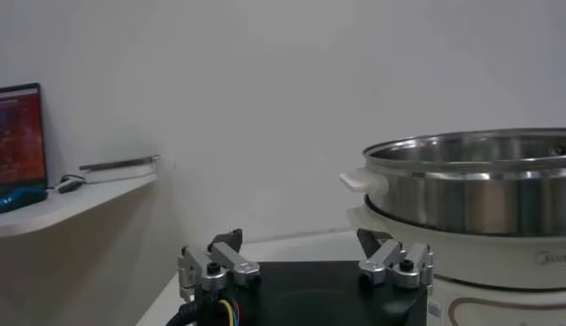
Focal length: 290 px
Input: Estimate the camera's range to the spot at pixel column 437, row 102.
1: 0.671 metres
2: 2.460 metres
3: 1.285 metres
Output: 1
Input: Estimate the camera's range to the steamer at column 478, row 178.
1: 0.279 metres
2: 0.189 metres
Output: 1
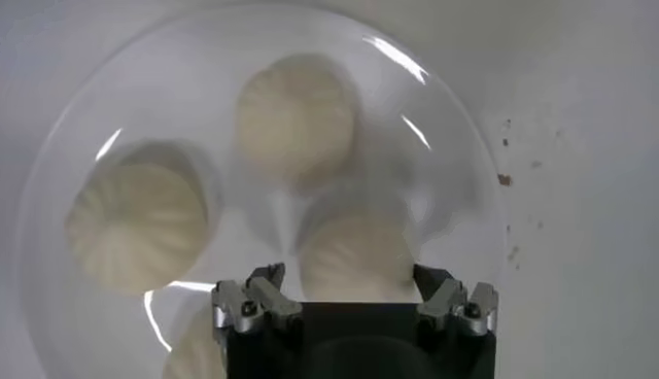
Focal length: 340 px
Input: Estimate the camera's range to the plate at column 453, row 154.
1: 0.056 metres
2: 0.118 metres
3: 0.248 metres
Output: 3
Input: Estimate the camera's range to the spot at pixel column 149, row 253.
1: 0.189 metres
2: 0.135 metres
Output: 1
